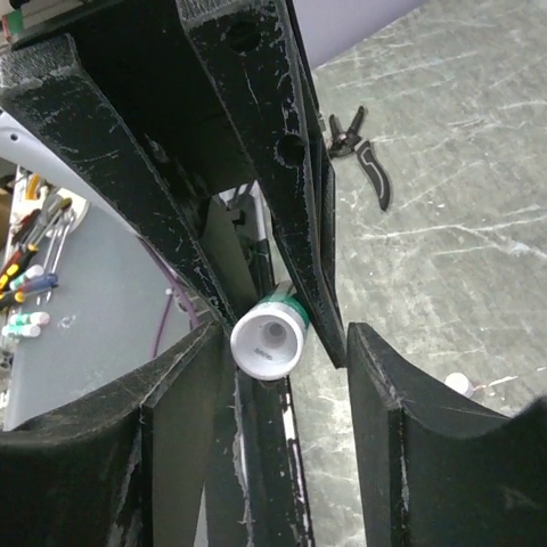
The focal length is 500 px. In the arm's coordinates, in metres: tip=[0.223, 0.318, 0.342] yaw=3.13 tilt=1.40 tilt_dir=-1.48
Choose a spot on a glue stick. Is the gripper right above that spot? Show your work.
Glue stick: at (269, 333)
Going straight down, the gripper lands at: (284, 333)
Gap right in the picture ~ 0.003 m
Gap up in the picture ~ -0.005 m
Picture right, in the arm's axes = (cos(yaw), sin(yaw)) = (cos(3.13), sin(3.13)) = (-1.000, 0.012)
Picture up, in the arm's axes = (-sin(yaw), cos(yaw)) = (-0.012, -1.000)
Move = gap right * picture right + gap up * picture up = 0.003 * (-1.000, 0.012) + (-0.005) * (-0.012, -1.000) = (-0.003, 0.005) m
Target = tip + move = (0.223, 0.318) + (-0.003, 0.005) = (0.220, 0.323) m
Length of the move = sqrt((-0.003)**2 + 0.005**2) = 0.006 m
Lined up (within 0.02 m)? 0.006 < 0.02, so yes
